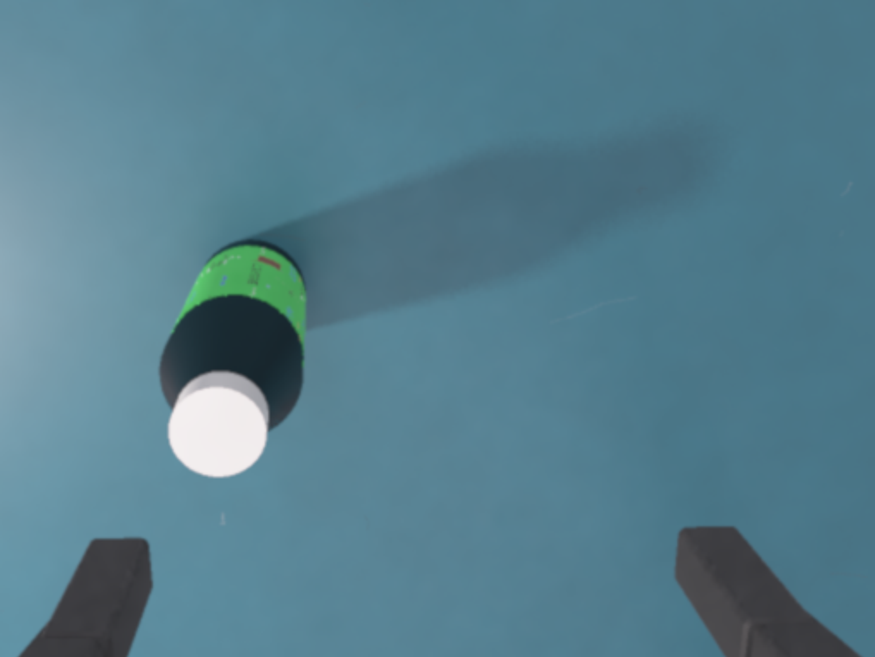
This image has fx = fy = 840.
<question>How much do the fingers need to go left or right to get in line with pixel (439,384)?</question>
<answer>right 4 cm</answer>
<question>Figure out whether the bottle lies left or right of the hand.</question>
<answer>left</answer>
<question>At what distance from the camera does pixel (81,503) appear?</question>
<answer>44 cm</answer>
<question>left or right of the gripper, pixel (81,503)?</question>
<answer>left</answer>
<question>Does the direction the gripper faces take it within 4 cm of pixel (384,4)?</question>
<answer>no</answer>
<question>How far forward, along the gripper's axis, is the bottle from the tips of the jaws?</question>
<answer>14 cm</answer>
